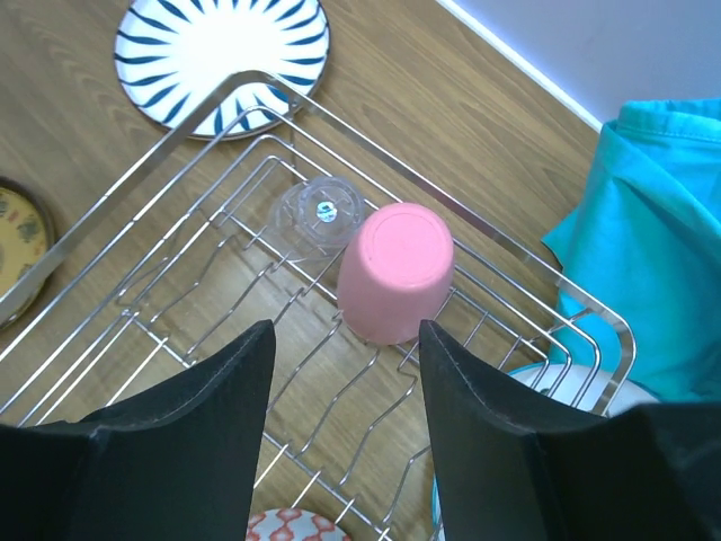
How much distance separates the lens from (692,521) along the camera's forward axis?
0.031 m

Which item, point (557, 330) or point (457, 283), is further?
point (457, 283)

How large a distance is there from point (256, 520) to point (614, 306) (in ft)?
0.907

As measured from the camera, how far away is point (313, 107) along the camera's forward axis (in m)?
0.293

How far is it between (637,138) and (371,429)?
0.262 meters

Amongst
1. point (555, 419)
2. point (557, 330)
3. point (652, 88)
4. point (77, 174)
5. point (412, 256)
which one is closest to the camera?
point (555, 419)

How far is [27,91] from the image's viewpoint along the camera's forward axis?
41.8 cm

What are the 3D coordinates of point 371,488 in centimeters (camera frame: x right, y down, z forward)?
(0.6, 16.2, 33.0)

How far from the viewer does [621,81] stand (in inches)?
14.70

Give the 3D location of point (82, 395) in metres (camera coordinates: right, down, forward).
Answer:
(-0.222, 0.097, 0.346)

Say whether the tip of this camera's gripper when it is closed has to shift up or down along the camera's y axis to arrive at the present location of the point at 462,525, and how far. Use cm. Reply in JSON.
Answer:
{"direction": "down", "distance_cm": 3.1}

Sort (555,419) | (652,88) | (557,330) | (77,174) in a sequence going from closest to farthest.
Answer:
(555,419)
(557,330)
(652,88)
(77,174)

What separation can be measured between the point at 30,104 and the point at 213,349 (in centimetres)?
30.1

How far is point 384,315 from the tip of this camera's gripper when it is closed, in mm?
118

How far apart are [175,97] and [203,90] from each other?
0.026 m

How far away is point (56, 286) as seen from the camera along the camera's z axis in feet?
1.208

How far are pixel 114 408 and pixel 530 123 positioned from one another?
16.60 inches

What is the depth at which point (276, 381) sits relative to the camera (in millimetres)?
350

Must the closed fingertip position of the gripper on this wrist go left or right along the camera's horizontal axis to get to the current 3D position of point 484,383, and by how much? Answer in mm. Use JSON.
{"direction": "right", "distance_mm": 31}

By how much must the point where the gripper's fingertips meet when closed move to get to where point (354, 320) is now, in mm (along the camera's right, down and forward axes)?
(0, 14, 160)

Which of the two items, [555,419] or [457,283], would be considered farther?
[457,283]

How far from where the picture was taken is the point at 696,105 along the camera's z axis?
0.257 meters

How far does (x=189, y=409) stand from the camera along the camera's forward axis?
79mm

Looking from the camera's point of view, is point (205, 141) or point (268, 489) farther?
point (205, 141)

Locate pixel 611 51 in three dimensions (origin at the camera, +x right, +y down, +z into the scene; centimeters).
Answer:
(20.5, -18.3, 36.2)

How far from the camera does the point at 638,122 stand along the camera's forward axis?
0.792ft

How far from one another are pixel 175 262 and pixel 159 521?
33.3 centimetres
